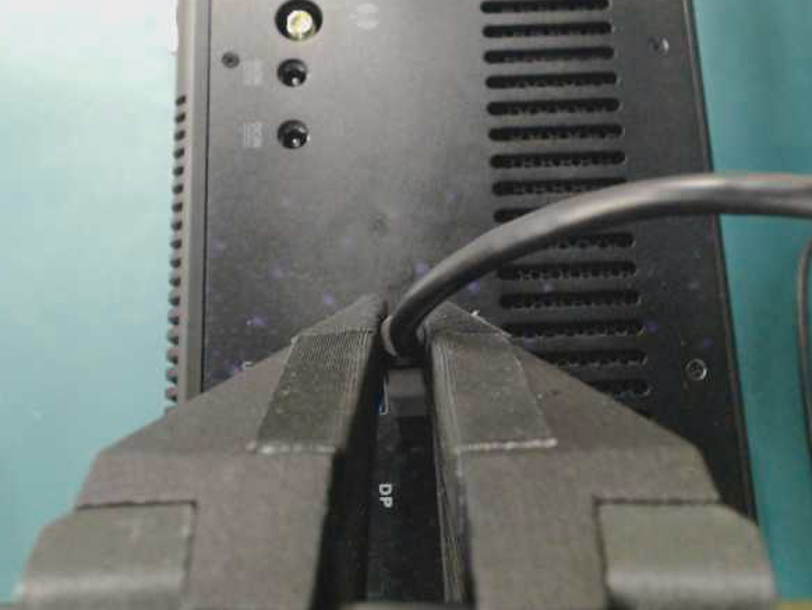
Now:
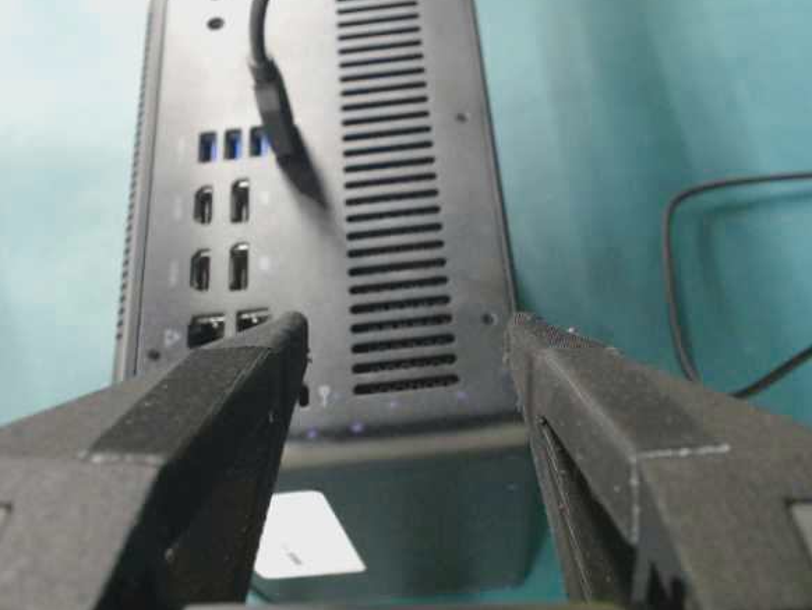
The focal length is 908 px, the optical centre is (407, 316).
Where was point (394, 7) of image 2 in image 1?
[584, 134]
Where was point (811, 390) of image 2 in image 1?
out of view
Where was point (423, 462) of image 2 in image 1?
out of view
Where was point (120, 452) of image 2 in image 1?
on the gripper
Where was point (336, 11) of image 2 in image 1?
[490, 130]
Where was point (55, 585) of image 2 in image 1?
on the gripper
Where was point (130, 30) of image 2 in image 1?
out of view
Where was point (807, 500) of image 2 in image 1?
on the gripper
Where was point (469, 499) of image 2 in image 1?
out of view
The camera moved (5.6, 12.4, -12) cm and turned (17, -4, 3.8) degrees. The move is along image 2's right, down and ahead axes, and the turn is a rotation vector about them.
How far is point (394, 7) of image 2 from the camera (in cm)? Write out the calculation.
Same point in image 1: (584, 134)
Lens distortion: small
With the camera's turn undone = (584, 134) rotated by (-17, 4, -3.8) degrees = (644, 392)
Shift in y = 392 − 7 = 385 px
Pixels from centre = 392 − 316 = 76 px
Depth = (focal length × move down − pixels from centre × move ahead) / shift = (908 × 12.4 − 76 × (-12)) / 385 = (11259.2 − (-912)) / 385 = 12171.2 / 385 = 31.6 cm
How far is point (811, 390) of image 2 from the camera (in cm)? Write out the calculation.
Same point in image 1: out of view, so can't triangulate
Estimated depth ≈ 43.2 cm
